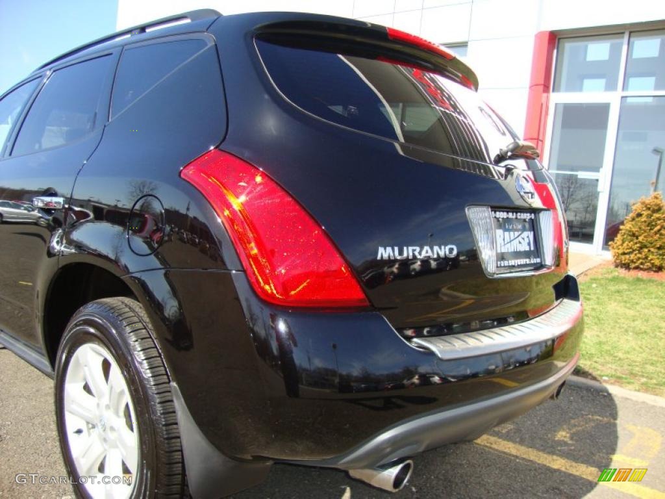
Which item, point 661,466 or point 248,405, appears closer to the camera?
point 248,405

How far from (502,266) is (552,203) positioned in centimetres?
63

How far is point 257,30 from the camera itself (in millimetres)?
1797

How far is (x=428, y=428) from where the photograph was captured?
1525 millimetres

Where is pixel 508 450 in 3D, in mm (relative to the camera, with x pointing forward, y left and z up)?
(2711, -924, -1054)

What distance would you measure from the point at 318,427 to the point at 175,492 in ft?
1.94

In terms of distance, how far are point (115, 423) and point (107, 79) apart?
61.9 inches

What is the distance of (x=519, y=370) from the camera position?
1756 mm

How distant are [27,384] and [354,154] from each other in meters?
2.84

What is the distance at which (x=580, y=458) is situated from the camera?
2.67 m

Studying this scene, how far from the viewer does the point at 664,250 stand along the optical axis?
7000mm

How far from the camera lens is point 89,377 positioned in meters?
1.96

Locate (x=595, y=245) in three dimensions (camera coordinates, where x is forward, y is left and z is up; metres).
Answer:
(8.70, -4.42, 0.07)

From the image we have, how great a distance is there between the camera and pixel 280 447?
1.48 m

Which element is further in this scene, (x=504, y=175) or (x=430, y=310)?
(x=504, y=175)

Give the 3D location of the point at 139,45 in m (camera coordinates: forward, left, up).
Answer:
(2.34, 0.87, 0.92)

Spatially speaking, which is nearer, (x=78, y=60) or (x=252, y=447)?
(x=252, y=447)

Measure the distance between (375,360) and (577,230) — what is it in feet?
27.9

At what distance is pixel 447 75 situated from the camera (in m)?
2.35

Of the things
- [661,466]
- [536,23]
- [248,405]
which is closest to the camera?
[248,405]

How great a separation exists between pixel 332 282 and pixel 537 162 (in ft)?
4.53

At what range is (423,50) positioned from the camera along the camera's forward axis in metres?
2.19

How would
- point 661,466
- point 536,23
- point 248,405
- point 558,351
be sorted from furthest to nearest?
point 536,23
point 661,466
point 558,351
point 248,405
